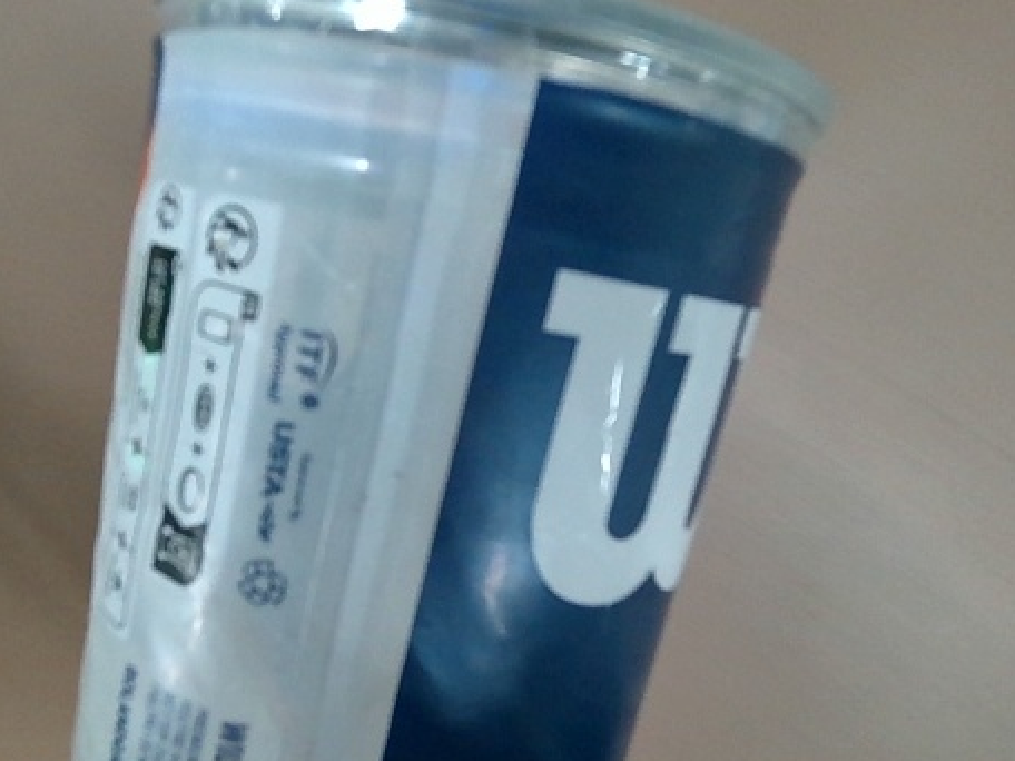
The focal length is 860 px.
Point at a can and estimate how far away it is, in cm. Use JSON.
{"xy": [459, 214], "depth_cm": 8.1}
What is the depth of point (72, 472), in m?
0.306
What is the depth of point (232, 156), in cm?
8.1
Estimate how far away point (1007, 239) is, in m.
0.235
